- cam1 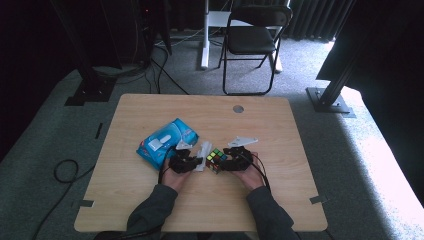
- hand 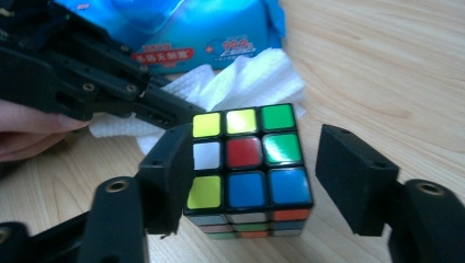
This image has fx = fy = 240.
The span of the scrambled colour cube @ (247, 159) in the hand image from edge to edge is 4.1 cm.
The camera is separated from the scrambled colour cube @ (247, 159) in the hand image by 9.3 cm.
